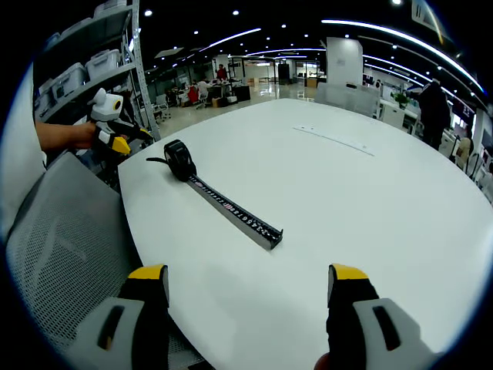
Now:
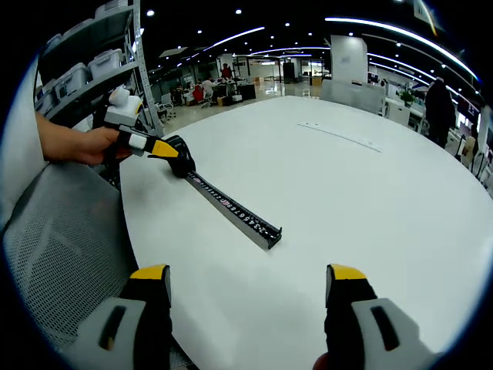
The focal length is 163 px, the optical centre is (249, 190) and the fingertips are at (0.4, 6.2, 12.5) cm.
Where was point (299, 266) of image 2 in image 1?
[299, 265]
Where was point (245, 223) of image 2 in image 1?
[248, 225]
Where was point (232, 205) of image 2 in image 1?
[235, 209]
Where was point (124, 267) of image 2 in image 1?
[126, 268]
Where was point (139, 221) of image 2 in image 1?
[142, 224]
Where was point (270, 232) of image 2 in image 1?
[272, 234]
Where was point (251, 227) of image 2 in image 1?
[254, 229]
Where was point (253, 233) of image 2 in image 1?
[255, 235]
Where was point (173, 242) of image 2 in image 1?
[178, 244]
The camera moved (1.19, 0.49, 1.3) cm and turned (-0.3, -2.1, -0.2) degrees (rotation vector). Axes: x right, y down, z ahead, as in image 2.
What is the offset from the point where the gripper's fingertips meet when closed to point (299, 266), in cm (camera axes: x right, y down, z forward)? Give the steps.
Match in image 1: (299, 265)
Lens distortion: too large to triangulate
Depth ≈ 17.2 cm
Right of the camera ≈ 5.8 cm
Down from the camera ≈ 8.9 cm
From the fingertips = (right, down, depth) − fingertips = (5.8, 8.9, 17.2) − (0.4, 6.2, 12.5) = (5.4, 2.7, 4.7) cm
Between the fingers? no
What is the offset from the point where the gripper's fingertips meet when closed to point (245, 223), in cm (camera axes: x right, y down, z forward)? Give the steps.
Match in image 1: (248, 225)
Lens distortion: small
Corrected for the turn = (248, 225) rotated by (0.3, 2.1, 0.2) degrees = (254, 224)
Parallax in x = 254 − 245 = 9 px, too small to triangulate
Depth ≈ 21.5 cm
Right of the camera = (x − centre x) × depth ÷ focal length = (245 − 249) × 21.5 ÷ 163 = -0.5 cm
Down from the camera = (y − centre y) × depth ÷ focal length = (223 − 190) × 21.5 ÷ 163 = 4.4 cm
From the fingertips = (right, down, depth) − fingertips = (-0.5, 4.4, 21.5) − (0.4, 6.2, 12.5) = (-0.9, -1.8, 9.0) cm
Between the fingers? no
